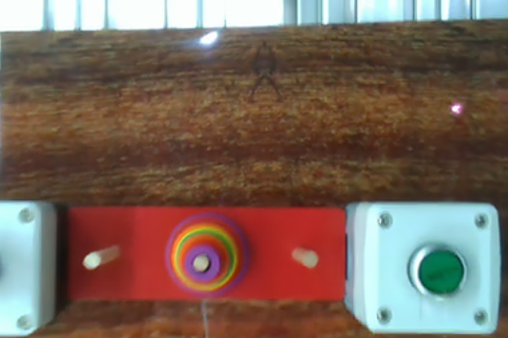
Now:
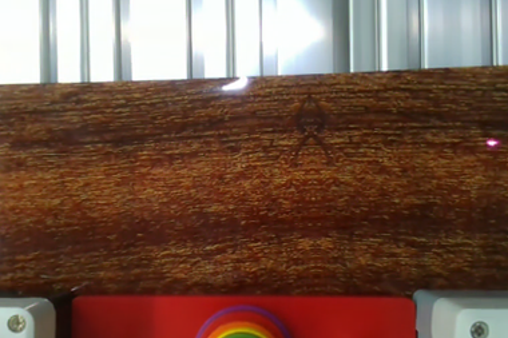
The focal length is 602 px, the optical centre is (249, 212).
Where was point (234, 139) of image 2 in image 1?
[202, 79]
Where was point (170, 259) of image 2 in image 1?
[148, 179]
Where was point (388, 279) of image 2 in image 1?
[326, 195]
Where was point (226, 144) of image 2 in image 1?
[195, 84]
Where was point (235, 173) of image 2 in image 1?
[203, 107]
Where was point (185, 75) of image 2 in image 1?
[162, 25]
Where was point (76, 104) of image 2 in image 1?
[71, 48]
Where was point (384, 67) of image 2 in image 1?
[325, 20]
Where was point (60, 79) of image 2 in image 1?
[57, 27]
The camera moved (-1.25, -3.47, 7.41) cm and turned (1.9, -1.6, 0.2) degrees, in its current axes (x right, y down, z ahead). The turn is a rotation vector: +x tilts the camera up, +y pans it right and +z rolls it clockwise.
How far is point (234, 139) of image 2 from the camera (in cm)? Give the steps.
Match in image 1: (202, 79)
Lens distortion: small
Without the rotation = (202, 79) rotated by (-1.9, 1.6, -0.2) degrees = (219, 100)
Shift in y = 100 - 139 = -39 px
Pixels from centre = 100 - 212 = -112 px
Depth = (focal length * move down - pixels from centre * move ahead) / shift = (602 * (-3.47) - (-112) * 7.41) / (-39) = (-2088.94 - (-829.92)) / (-39) = -1259.02 / (-39) = 32.3 cm
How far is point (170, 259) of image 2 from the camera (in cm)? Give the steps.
Match in image 1: (148, 179)
Lens distortion: small
Without the rotation = (148, 179) rotated by (-1.9, 1.6, -0.2) degrees = (165, 199)
Shift in y = 199 - 259 = -60 px
Pixels from centre = 199 - 212 = -13 px
Depth = (focal length * move down - pixels from centre * move ahead) / shift = (602 * (-3.47) - (-13) * 7.41) / (-60) = (-2088.94 - (-96.33)) / (-60) = -1992.61 / (-60) = 33.2 cm
